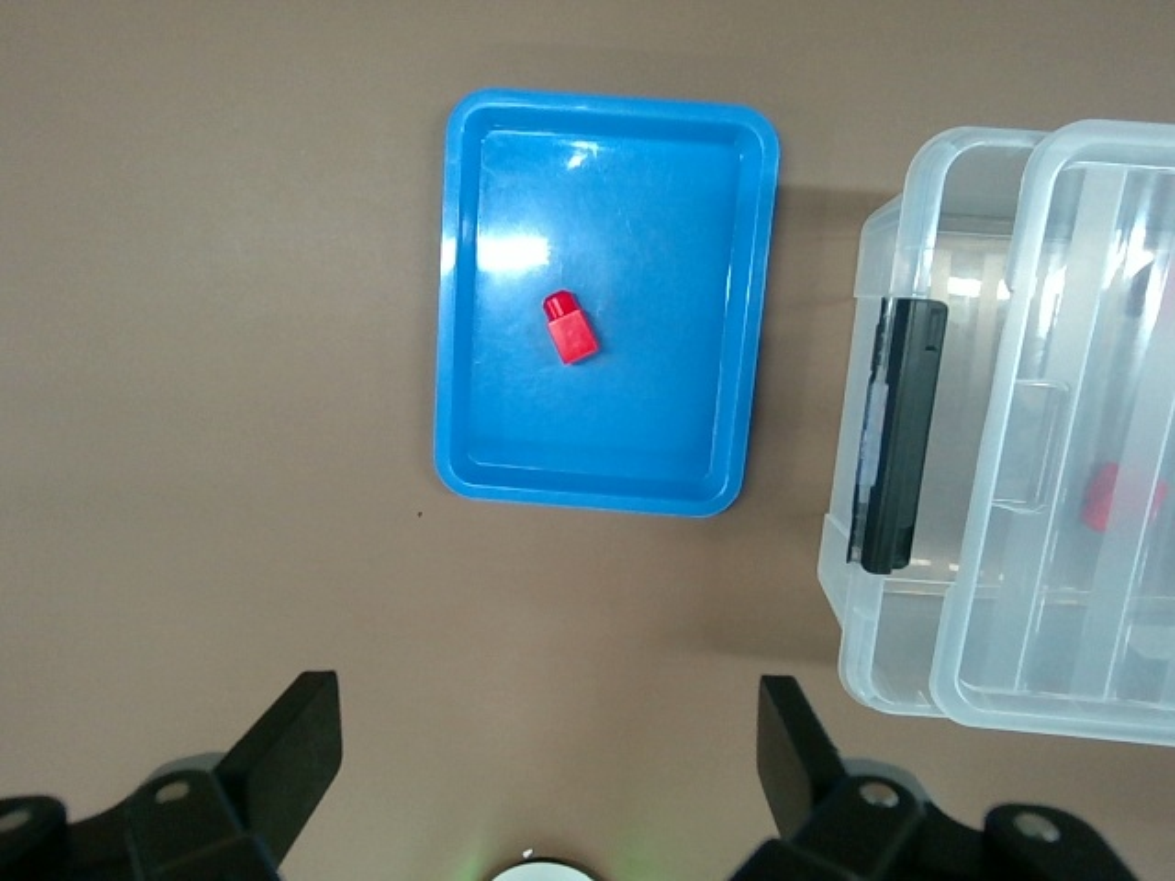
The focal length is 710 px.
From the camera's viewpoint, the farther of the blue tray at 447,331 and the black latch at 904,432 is the blue tray.
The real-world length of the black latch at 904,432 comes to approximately 17.7 cm.
